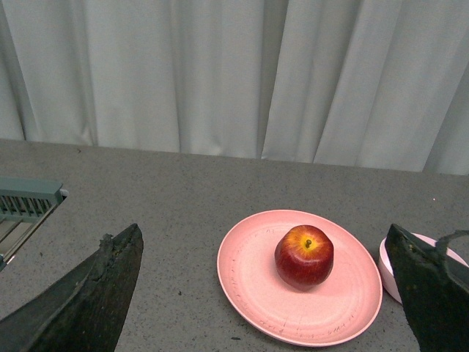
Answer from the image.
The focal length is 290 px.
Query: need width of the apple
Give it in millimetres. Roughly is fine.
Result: 82
